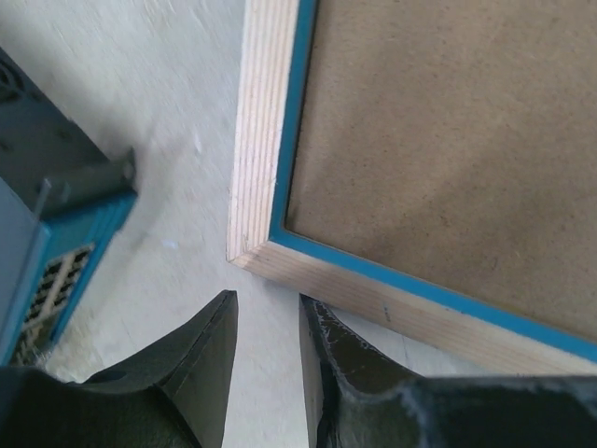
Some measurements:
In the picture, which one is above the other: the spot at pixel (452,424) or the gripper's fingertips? The gripper's fingertips.
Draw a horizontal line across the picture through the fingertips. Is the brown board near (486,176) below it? No.
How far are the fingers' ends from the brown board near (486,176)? 0.083 m.
